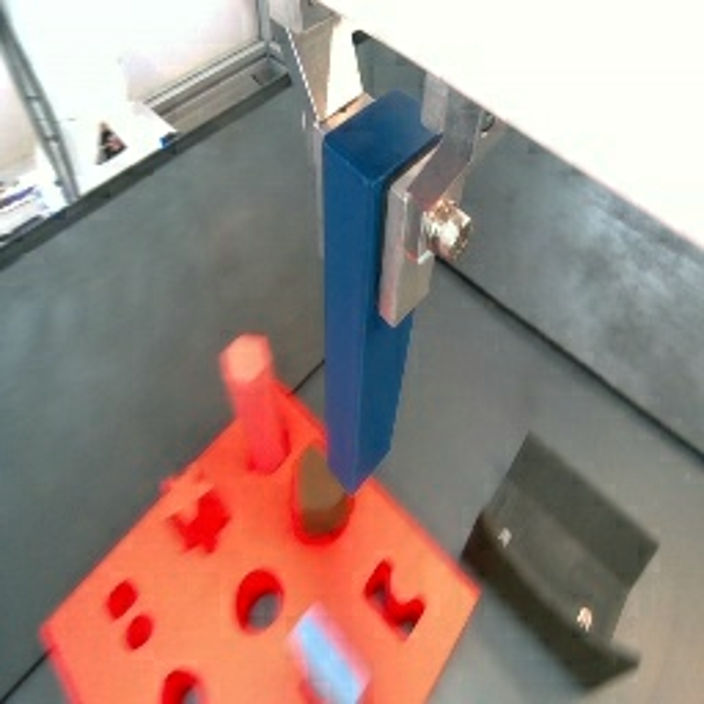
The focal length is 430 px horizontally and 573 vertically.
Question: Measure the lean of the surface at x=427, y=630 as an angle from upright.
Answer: ~87 degrees.

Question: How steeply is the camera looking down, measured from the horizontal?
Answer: ~49 degrees.

